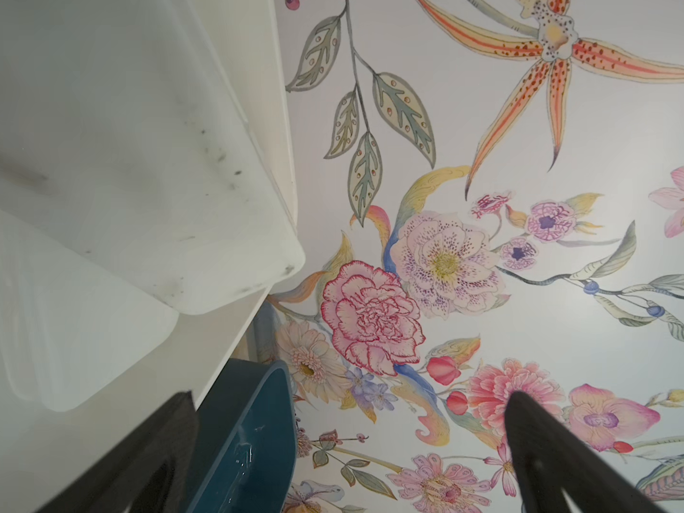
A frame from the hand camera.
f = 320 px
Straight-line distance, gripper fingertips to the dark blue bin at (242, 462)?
Around 43.5cm to the dark blue bin.
